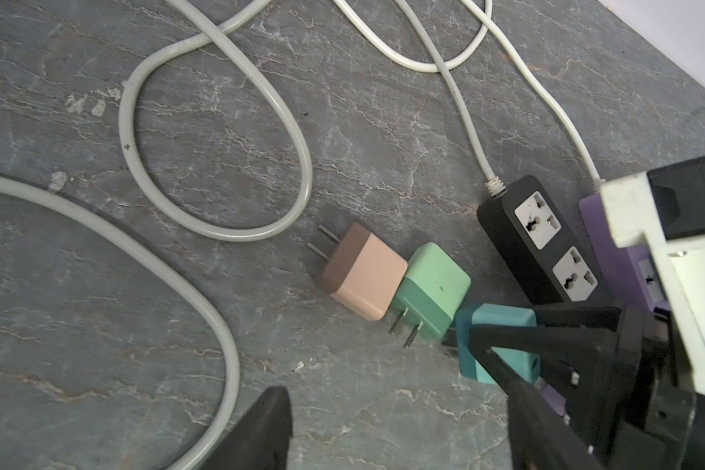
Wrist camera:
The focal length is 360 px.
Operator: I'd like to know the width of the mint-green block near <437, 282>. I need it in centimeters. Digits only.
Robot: 4.1
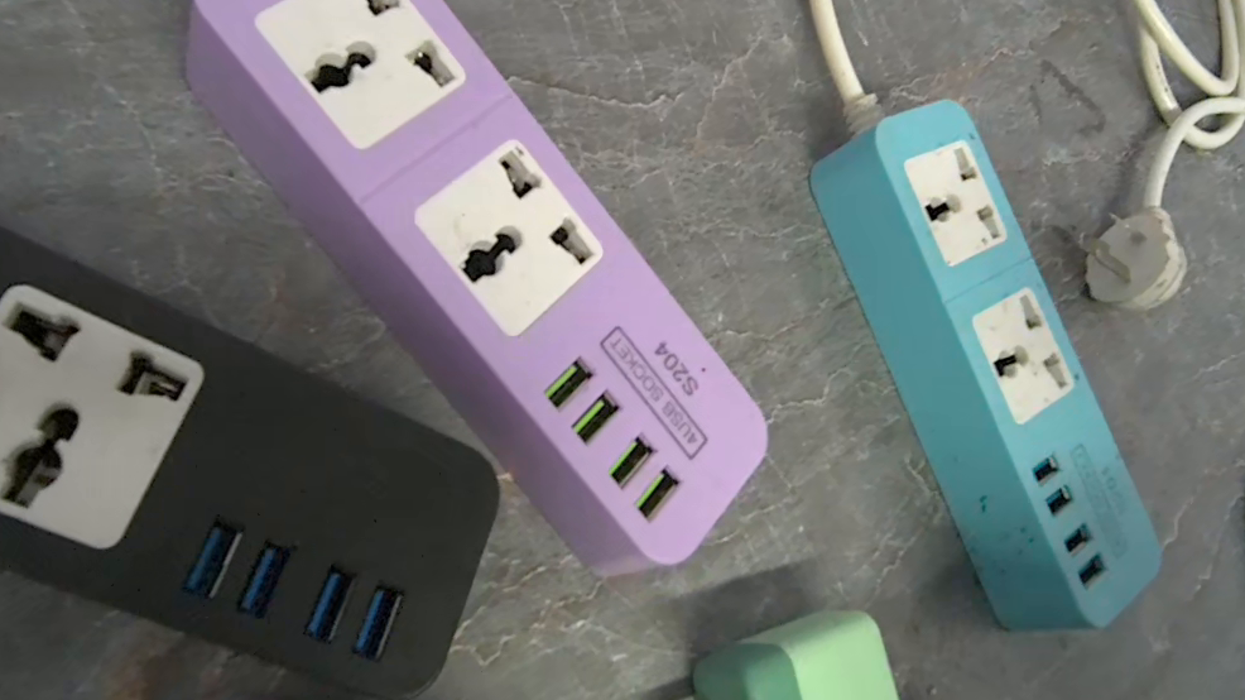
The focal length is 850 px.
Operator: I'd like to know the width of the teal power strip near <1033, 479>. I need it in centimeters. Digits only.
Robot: 5.5
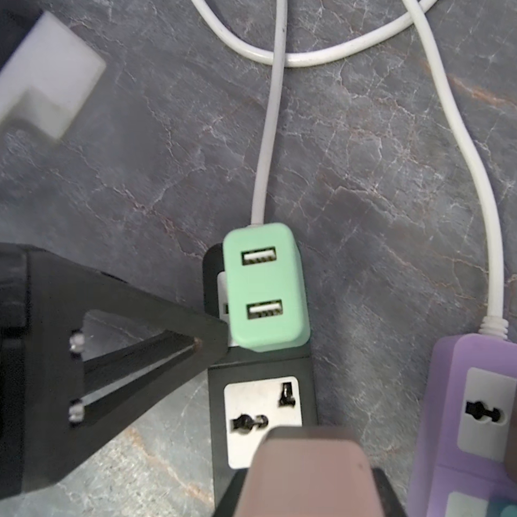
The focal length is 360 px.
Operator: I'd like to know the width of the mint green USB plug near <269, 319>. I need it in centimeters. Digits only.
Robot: 2.7
